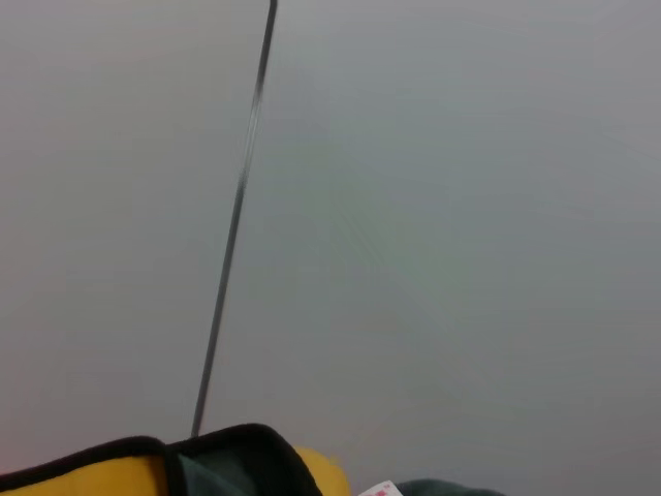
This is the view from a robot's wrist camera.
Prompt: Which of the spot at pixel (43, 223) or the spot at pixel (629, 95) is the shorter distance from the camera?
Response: spot at pixel (43, 223)

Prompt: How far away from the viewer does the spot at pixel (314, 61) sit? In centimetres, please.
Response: 42.6

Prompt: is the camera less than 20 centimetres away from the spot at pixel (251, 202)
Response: Nope.

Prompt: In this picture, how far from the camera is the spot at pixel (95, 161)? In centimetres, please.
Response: 38.7

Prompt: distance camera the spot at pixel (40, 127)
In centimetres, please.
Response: 38.1

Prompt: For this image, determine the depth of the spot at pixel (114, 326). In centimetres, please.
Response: 38.2

